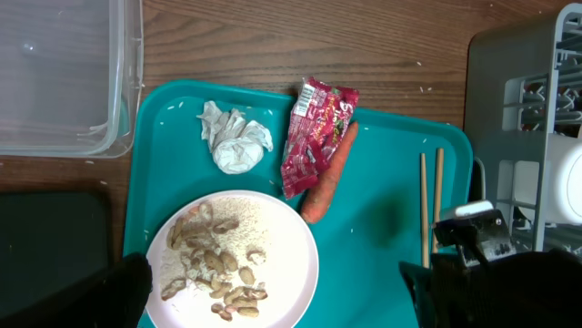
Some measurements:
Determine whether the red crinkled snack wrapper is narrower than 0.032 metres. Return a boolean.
false
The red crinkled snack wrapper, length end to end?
0.128 metres
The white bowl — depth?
0.318 metres
